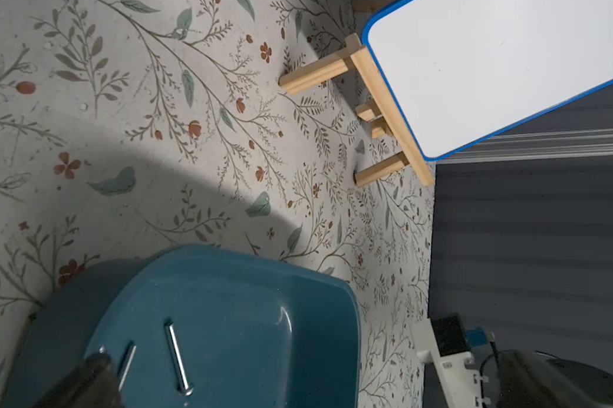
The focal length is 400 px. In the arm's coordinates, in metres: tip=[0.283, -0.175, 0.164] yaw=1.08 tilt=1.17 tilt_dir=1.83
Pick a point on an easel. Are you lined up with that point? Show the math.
Easel: pixel (355, 56)
Spot straight below the gripper: (87, 329)
Error right in the image ≈ 0.185 m
Error up in the image ≈ 0.160 m
Image right, in the arm's axes = (cos(yaw), sin(yaw)) = (cos(1.08), sin(1.08)) = (0.471, 0.882)
Image up, in the arm's axes = (-sin(yaw), cos(yaw)) = (-0.882, 0.471)
Move = error right · image right + error up · image up = 0.185 · (0.471, 0.882) + 0.160 · (-0.882, 0.471) = (-0.054, 0.239) m
Target = tip + move = (0.283, -0.175) + (-0.054, 0.239) = (0.229, 0.064) m
Distance to move = √((-0.054)² + 0.239²) = 0.245 m
Lined up (within 0.02 m)? 0.245 ≥ 0.02, so no
